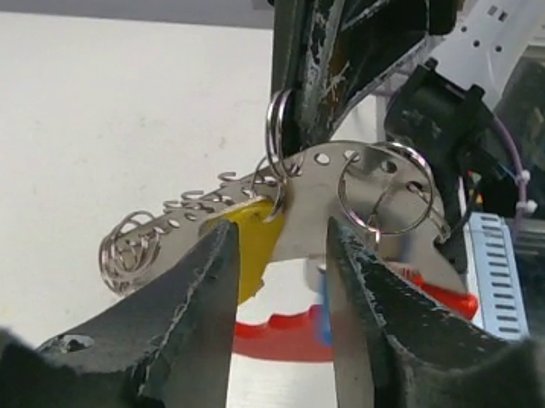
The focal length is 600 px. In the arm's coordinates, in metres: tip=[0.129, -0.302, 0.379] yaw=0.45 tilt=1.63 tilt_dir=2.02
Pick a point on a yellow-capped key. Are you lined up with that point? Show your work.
Yellow-capped key: pixel (259, 235)
Going straight down, the gripper lands at: (285, 253)
Gap right in the image: about -0.007 m
Gap up in the image: about 0.003 m
Image right, in the arm's axes = (cos(yaw), sin(yaw)) = (cos(0.45), sin(0.45)) = (0.900, 0.435)
Image up, in the arm's axes = (-sin(yaw), cos(yaw)) = (-0.435, 0.900)
Move = gap right * image right + gap up * image up = -0.007 * (0.900, 0.435) + 0.003 * (-0.435, 0.900) = (-0.008, 0.000) m
New position = tip + move = (0.129, -0.302) + (-0.008, 0.000) = (0.121, -0.302) m
Distance to move = sqrt((-0.008)^2 + 0.000^2) = 0.008 m
Lined up (within 0.02 m)? 0.008 < 0.02, so yes
